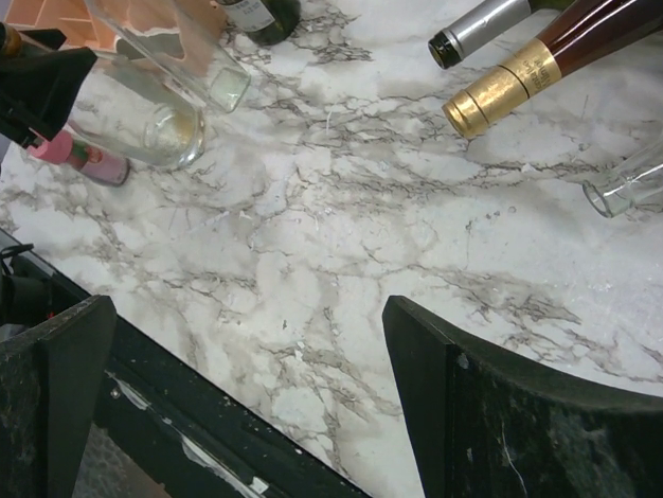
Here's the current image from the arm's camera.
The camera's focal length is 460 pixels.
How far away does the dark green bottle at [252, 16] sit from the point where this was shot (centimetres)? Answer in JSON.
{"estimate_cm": 47.9}
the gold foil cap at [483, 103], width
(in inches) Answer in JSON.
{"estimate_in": 1.1}
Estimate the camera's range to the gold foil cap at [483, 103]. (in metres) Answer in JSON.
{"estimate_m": 0.275}
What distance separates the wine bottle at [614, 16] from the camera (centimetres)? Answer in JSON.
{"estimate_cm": 24.6}
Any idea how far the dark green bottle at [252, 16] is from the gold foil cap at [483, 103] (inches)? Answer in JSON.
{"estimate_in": 11.6}
